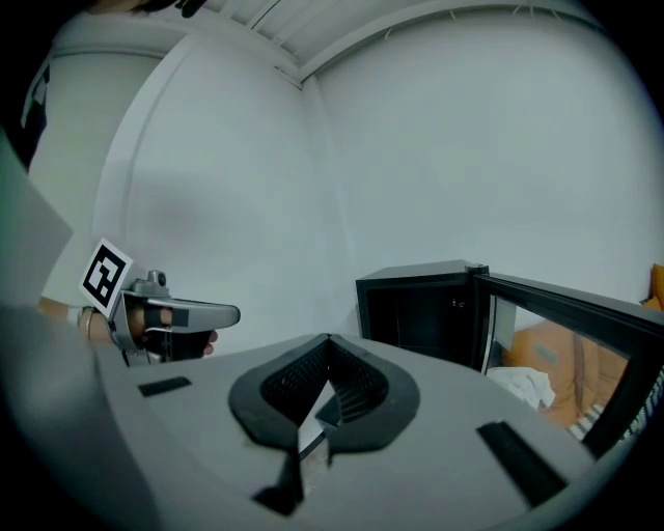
Q: Depth reading at point (437,227)?
(a) 15.0 inches
(b) 9.1 inches
(c) 24.8 inches
A: c
Q: Depth of point (263,325) from the viewer?
(a) 22.8 inches
(b) 34.0 inches
A: a
Q: Tell me the distance from the viewpoint to point (427,133).
(a) 44.5 inches
(b) 22.6 inches
(c) 11.5 inches
(d) 87.6 inches
A: b
Q: How much distance separates the camera from point (342,269)?
(a) 34.8 inches
(b) 72.7 inches
(c) 152.0 inches
A: a
Q: Let me check the distance from point (403,186) to point (427,133).
(a) 48.9 inches
(b) 12.4 inches
(c) 24.6 inches
A: b
Q: Please give distance of point (263,325) from point (354,154).
(a) 39.8 inches
(b) 9.2 inches
(c) 24.4 inches
(d) 15.0 inches
A: a
Q: Tell me the distance from the viewpoint to point (354,154).
(a) 52.0 inches
(b) 32.1 inches
A: b
Q: Need depth of point (213,203) from the camera.
(a) 7.3 inches
(b) 29.3 inches
(c) 11.6 inches
(d) 18.4 inches
A: d
